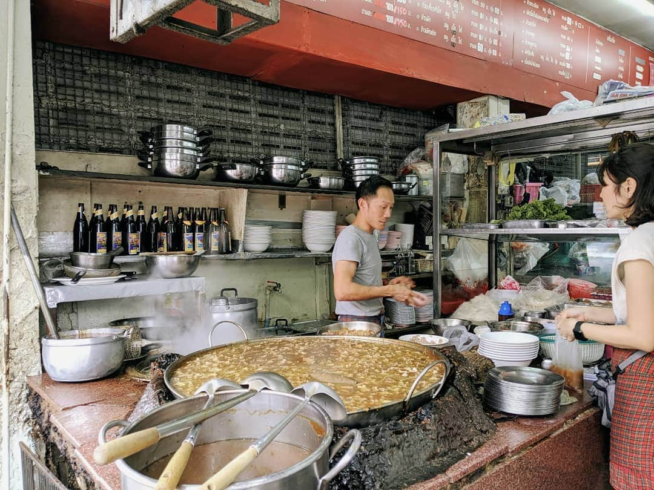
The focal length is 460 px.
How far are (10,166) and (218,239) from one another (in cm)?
157

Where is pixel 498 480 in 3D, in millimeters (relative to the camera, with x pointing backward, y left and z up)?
(-1569, -588, -809)

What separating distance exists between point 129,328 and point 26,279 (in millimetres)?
590

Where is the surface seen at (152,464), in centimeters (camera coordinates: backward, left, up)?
(-103, 39, -50)

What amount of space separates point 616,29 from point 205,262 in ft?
19.9

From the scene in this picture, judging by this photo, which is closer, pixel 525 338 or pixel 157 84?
pixel 525 338

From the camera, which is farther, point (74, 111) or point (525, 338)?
point (74, 111)

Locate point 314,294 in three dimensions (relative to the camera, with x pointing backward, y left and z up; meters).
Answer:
(-4.72, 0.13, -0.51)

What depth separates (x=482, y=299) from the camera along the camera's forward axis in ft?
13.0

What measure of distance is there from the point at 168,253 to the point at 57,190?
3.06ft

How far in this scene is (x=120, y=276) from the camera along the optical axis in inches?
115

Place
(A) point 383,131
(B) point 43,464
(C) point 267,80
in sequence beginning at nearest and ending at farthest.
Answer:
(B) point 43,464
(C) point 267,80
(A) point 383,131

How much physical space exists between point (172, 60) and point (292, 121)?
123 cm

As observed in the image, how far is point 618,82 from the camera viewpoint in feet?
10.5

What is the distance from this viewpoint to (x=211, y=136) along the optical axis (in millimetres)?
3541

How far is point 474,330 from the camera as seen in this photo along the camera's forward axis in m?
3.10

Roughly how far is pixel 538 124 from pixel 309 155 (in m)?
2.08

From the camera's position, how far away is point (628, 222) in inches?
77.1

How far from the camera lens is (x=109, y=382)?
7.66 feet

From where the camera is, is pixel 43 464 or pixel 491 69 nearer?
pixel 43 464

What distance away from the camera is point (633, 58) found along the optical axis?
6.27 meters

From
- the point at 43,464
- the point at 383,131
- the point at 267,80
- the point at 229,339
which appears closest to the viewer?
the point at 43,464

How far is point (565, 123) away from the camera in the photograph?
3412 mm
